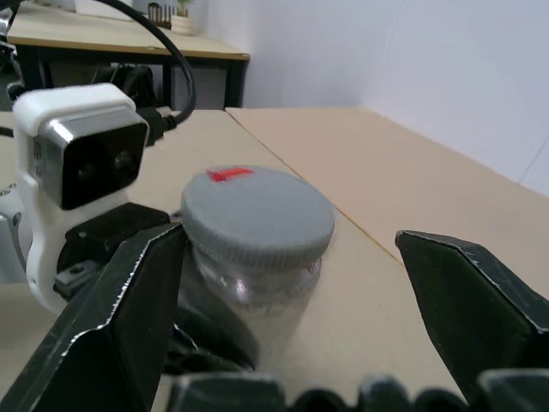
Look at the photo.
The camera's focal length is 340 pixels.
The photo places point (414, 273) at a depth of 92 mm.
The photo places point (191, 213) at a depth of 90 mm.
Of point (399, 14) and point (507, 272), the one farther from the camera is point (399, 14).
In this image, the depth of point (30, 157) is roughly 129 mm.
Given point (158, 211) and point (438, 337), the farther one from the lens is point (158, 211).
Point (30, 157) and point (414, 273) sit about 142 mm from each other.
The distance separating point (438, 337) and point (507, 272) is roughly 24 mm.
